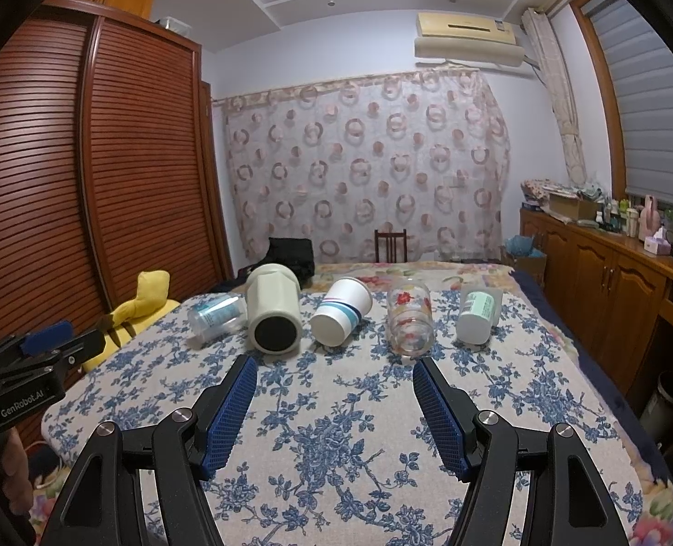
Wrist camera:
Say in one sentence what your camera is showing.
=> A row of cups, bottles and similar containers sits on a blue-and-white floral cloth in a bedroom, with black gripper jaws in the foreground.
How far away from the viewer does the floral bedspread near (342,422) sit? Use a full sentence.
=> Looking through the camera, the floral bedspread near (342,422) is about 24.2 centimetres away.
What's the distance to the spot at pixel (372,373) from the camera position? Use a full sentence.
=> The distance from the camera to the spot at pixel (372,373) comes out to 31.0 centimetres.
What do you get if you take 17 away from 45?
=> Taking 17 away from 45 leaves 28.
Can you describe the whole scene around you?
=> I'm looking across a surface covered with a blue-and-white floral cloth, where several containers are lined up beyond my black gripper fingers with blue pads. A tall reddish-brown slatted wardrobe stands on the left, and wooden cabinets with a cluttered top run along the right beneath a window. At the back, a pale curtain with a pattern of rings hangs on the wall.
what is distance of the spot at pixel (232,492) to the camera
Use a full sentence.
=> In camera coordinates, the spot at pixel (232,492) has a depth of 16.6 centimetres.
From this vantage point, how far off is the spot at pixel (443,66)? Use a full sentence.
=> The range from the camera to the spot at pixel (443,66) is 173.9 centimetres.
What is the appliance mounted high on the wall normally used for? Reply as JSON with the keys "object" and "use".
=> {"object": "air conditioner", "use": "cooling or heating the air in a room"}
